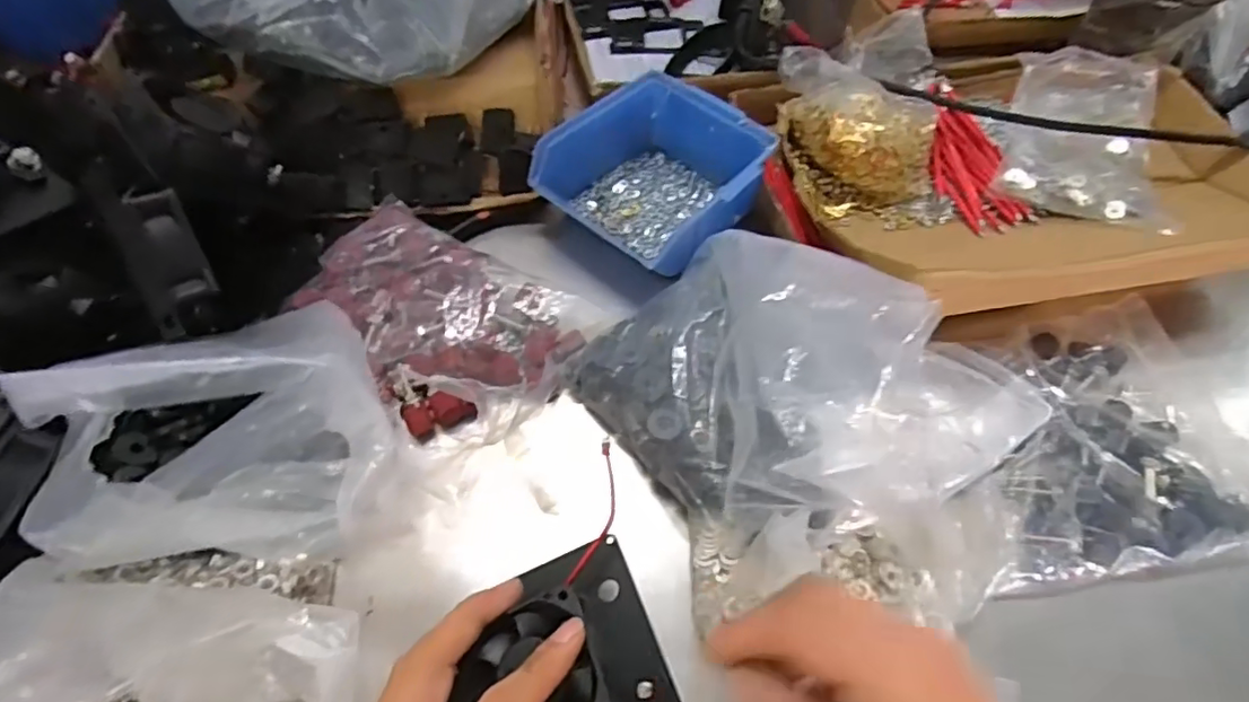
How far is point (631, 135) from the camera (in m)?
0.429
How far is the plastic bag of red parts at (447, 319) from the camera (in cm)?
40.3
